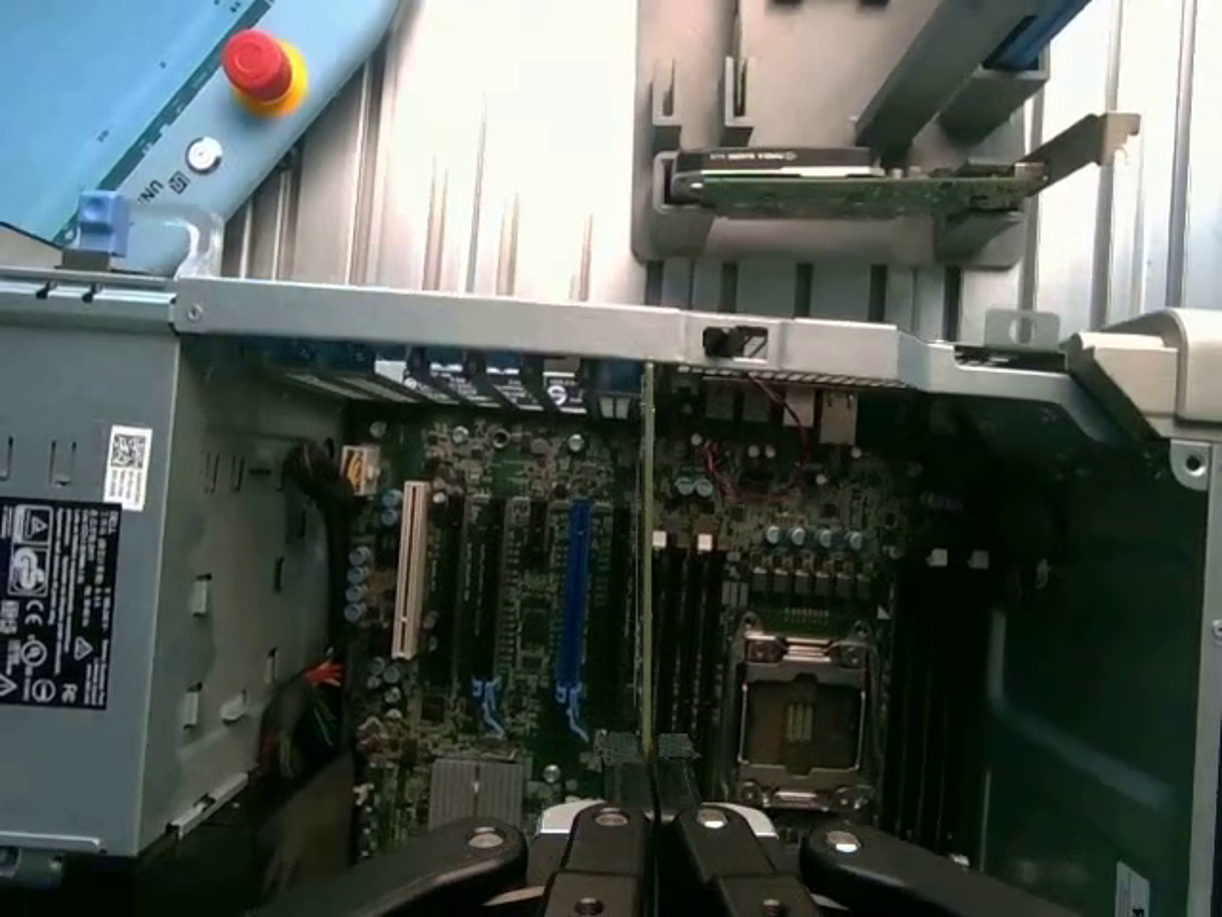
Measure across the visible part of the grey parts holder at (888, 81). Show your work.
Real size ≈ 22.2 cm
Edge pixels: (636, 133), (1129, 133)
Size in pixels = 1129 - 636 = 493 px
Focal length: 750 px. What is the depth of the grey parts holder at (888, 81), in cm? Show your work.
Distance from the camera = focal length · real size / size in pixels = 750 · 22.2 / 493 = 33.8 cm
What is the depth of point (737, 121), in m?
0.37
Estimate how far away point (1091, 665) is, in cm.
29.5
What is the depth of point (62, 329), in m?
0.23
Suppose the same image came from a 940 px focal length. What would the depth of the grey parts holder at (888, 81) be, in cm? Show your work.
Distance from the camera = focal length · real size / size in pixels = 940 · 22.2 / 493 = 42.3 cm
